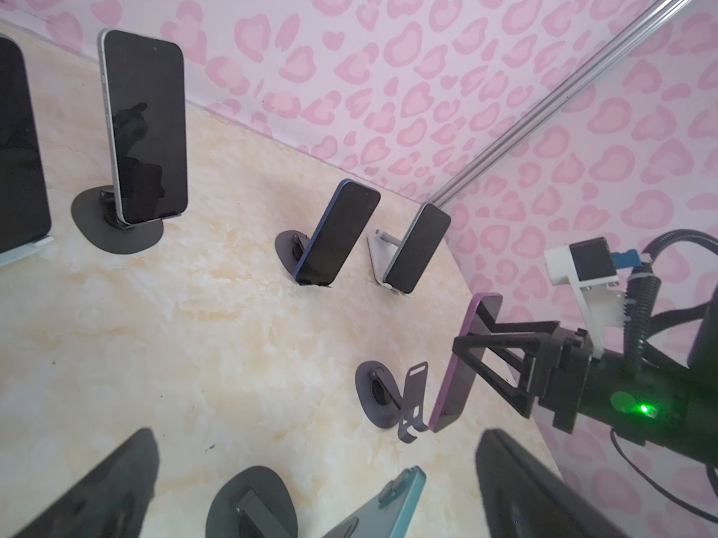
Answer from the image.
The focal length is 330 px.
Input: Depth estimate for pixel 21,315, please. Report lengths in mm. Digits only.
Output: 232
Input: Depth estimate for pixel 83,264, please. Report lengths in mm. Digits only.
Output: 280
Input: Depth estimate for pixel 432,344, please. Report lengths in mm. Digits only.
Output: 620
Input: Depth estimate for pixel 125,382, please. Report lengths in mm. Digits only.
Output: 262
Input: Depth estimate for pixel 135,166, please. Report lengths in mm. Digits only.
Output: 266
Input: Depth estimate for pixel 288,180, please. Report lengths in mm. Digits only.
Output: 572
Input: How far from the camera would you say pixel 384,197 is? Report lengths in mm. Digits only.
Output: 806
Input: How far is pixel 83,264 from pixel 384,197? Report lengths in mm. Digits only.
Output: 632
